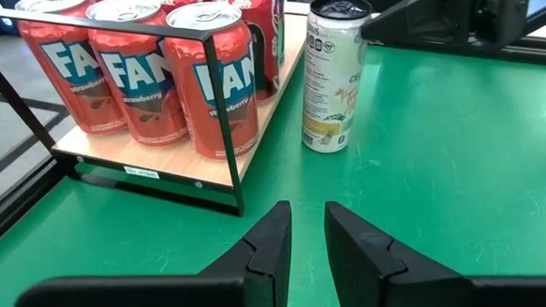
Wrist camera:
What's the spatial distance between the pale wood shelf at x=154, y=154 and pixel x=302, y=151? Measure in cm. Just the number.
16.7
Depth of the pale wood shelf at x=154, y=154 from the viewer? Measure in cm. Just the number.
29.6
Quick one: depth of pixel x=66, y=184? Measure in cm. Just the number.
33.6
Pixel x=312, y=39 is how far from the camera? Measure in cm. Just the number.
27.9
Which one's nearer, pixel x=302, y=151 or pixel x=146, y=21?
pixel x=146, y=21
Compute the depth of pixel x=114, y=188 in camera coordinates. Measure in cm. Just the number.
33.0
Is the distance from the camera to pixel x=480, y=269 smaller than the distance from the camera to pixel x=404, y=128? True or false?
True
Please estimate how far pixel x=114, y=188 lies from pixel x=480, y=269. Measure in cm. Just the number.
36.7
